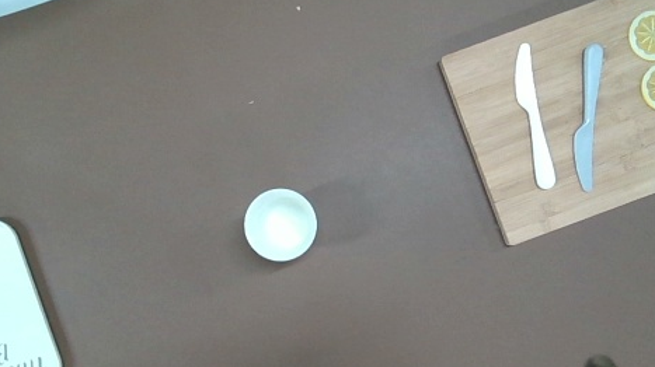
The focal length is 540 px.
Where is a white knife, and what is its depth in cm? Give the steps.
Pixel: (525, 87)
Edge pixels: (518, 49), (545, 187)
Size in the image = sqrt((545 - 518)^2 + (187 - 49)^2) = 141 px
Physical size ≈ 16.7 cm
Depth = focal length * physical size / size in the image = 540 * 16.7 / 141 = 64.0 cm
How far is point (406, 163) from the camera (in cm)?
65.3
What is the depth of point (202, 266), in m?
0.654
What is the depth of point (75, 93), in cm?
65.3
